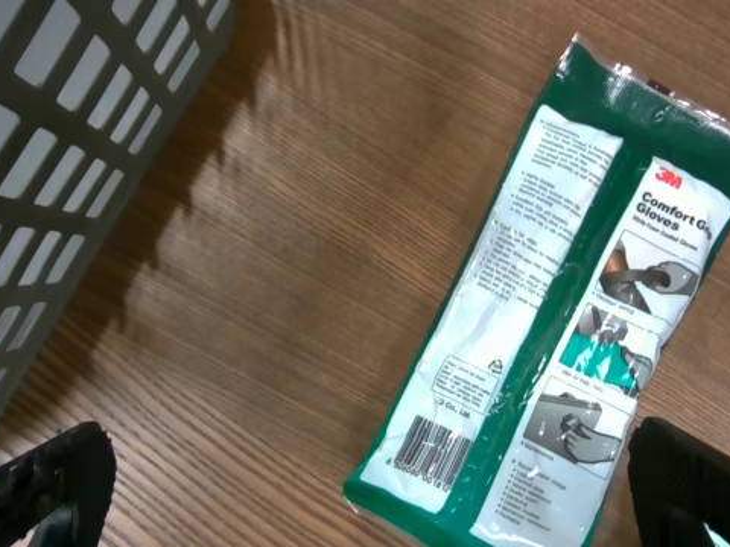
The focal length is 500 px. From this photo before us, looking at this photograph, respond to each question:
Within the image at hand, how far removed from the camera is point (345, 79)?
0.973 ft

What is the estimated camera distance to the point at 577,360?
27.5cm

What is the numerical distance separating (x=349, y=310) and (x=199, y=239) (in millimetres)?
96

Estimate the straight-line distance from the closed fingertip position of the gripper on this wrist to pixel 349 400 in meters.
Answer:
0.19

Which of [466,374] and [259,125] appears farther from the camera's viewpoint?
[259,125]

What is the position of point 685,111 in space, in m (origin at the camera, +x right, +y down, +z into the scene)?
(0.195, -0.099, 0.295)

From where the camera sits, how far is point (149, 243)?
0.29 metres

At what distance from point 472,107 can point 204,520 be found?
28.7cm

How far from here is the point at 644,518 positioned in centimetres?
8.7

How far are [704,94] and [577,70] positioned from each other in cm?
8.6

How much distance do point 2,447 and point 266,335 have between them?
0.16 metres

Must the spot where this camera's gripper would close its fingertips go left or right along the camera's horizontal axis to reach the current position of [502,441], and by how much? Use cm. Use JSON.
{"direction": "right", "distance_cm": 7.5}

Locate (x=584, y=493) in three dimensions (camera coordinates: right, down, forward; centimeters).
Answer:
(12.1, 12.2, 26.9)

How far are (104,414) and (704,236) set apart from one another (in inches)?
14.14

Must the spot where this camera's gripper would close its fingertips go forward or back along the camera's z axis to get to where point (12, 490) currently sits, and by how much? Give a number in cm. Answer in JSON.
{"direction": "back", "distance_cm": 2.5}

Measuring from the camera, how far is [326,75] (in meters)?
0.30

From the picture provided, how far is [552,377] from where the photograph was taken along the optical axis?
0.903 feet

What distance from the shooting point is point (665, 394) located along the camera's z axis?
0.29 m

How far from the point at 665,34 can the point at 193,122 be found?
29.6 cm

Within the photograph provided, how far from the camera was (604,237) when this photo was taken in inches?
10.98

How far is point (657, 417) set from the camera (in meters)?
0.29

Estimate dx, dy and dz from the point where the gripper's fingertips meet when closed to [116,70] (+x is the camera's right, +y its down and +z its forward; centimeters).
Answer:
(-9.5, -11.1, 9.2)

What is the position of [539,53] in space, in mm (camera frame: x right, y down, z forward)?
(107, -135, 301)

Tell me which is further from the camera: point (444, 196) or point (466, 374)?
point (444, 196)
